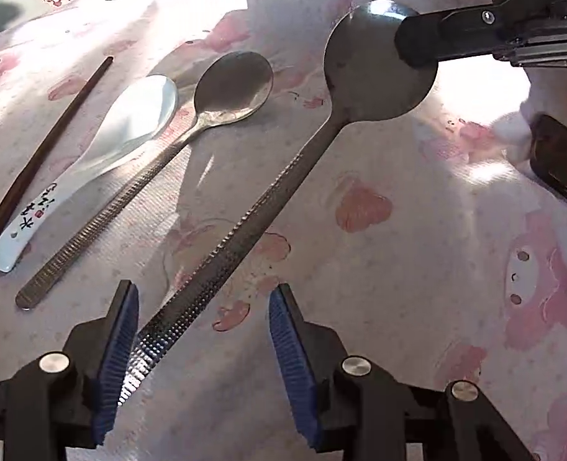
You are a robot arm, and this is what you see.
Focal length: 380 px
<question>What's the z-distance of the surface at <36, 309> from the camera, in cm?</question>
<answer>roughly 13.0 cm</answer>
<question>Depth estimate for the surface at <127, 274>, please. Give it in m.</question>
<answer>roughly 0.144 m</answer>
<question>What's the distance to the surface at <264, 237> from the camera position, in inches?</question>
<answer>roughly 6.3 in</answer>
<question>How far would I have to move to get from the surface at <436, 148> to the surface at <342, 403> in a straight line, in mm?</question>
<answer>roughly 171 mm</answer>
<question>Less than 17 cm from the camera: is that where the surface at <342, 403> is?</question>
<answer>yep</answer>
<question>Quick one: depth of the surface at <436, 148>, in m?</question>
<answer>roughly 0.202 m</answer>
